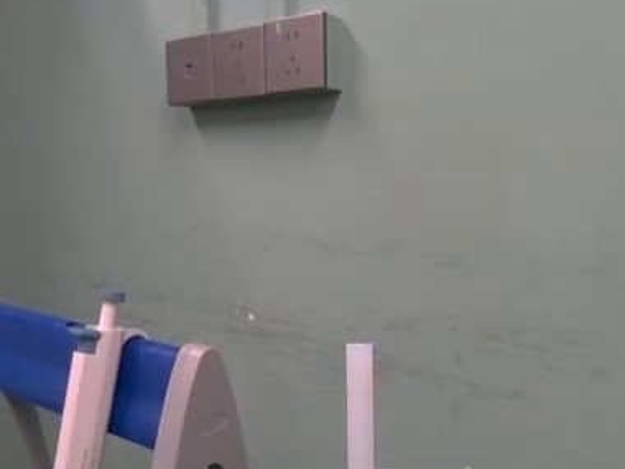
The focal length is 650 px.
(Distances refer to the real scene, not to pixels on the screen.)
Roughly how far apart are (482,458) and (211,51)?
0.59 metres

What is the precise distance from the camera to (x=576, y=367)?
2.096 ft

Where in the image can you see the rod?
(357,415)

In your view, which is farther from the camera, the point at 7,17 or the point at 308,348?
the point at 7,17

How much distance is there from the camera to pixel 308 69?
755mm

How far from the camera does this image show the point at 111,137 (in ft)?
3.35

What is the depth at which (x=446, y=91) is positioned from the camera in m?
0.70

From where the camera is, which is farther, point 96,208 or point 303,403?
point 96,208

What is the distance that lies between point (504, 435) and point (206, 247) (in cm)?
47.1

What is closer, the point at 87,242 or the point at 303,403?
the point at 303,403

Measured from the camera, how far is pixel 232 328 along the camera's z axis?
2.966ft

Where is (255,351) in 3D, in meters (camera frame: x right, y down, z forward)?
(-0.077, 0.160, 0.883)

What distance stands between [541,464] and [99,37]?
0.87m

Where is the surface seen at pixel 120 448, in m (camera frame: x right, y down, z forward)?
(-0.316, 0.354, 1.057)

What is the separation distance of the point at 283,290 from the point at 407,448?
9.88 inches

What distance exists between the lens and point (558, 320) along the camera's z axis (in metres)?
0.65

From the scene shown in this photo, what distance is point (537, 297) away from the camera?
2.158 ft

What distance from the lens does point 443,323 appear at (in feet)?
2.36
